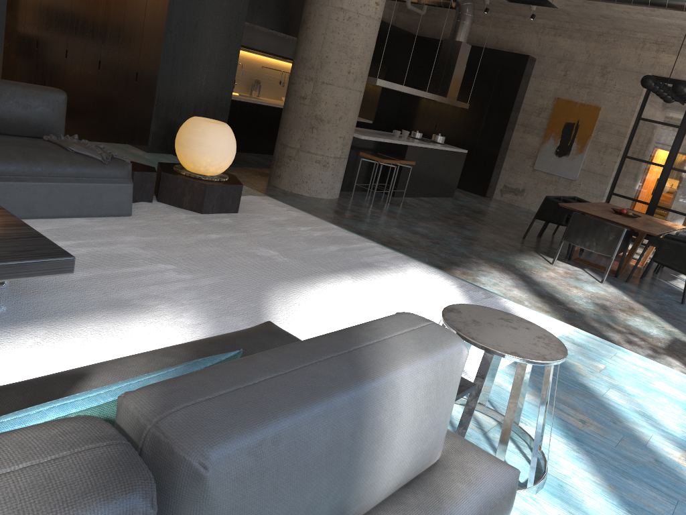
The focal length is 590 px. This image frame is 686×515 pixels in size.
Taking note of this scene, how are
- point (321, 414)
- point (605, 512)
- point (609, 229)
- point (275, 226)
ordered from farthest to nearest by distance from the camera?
1. point (609, 229)
2. point (275, 226)
3. point (605, 512)
4. point (321, 414)

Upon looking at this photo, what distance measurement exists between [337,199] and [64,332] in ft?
21.6

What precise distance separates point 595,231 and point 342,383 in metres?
7.40

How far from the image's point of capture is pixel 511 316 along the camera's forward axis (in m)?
2.27

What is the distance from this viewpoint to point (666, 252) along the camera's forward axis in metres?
7.61

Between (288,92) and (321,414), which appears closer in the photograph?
(321,414)

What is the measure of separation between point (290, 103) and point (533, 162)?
6.49 m

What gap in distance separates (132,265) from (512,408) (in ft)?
6.86

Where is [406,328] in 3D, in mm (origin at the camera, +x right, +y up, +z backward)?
(142, -156, -1314)

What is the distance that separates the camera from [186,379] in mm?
912

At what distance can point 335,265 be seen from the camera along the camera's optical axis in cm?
396

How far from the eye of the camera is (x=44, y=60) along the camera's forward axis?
734cm

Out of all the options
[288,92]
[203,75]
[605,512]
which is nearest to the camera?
[605,512]

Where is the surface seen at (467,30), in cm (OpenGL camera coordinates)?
(222, 403, -1056)

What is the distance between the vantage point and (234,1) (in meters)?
6.37

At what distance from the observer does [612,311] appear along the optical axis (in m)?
6.37

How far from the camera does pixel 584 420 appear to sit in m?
2.68

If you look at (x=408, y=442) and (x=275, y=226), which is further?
(x=275, y=226)

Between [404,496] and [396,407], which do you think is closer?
[396,407]

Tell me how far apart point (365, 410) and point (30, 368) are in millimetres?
1484

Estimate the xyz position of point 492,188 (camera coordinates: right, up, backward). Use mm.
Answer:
(3268, 1520, -13026)

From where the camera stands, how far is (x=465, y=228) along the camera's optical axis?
8935mm

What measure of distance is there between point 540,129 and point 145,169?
1011cm
